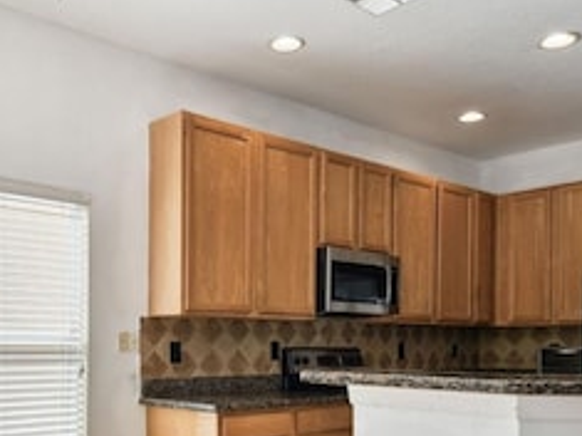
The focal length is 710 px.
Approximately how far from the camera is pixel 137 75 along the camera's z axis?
3803 mm

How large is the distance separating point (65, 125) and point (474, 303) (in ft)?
11.0

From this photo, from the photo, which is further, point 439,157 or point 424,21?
point 439,157

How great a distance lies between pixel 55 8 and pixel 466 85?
2392 millimetres

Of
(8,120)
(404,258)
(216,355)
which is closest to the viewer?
(8,120)

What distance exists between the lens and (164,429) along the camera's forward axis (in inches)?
137

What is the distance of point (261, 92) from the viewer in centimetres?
449

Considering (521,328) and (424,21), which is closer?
(424,21)

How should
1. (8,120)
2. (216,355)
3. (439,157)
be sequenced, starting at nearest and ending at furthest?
(8,120), (216,355), (439,157)

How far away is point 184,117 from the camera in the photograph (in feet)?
12.0

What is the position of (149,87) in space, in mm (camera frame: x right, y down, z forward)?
(-767, -667, 3855)

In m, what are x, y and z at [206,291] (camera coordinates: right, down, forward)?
(-0.44, 0.38, 3.60)

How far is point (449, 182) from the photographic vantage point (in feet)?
18.4

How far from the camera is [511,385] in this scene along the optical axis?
2.09 m

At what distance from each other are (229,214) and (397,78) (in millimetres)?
1308

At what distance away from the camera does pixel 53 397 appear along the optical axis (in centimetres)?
315

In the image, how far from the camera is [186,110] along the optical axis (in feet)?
13.1

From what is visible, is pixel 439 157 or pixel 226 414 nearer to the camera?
pixel 226 414

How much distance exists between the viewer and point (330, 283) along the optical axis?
4.21m

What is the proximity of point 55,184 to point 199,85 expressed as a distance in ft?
3.75

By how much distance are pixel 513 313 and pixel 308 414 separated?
2377mm

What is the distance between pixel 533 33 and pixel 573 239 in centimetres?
196

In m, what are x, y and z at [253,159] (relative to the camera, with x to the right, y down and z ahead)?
(-0.22, -0.29, 3.96)
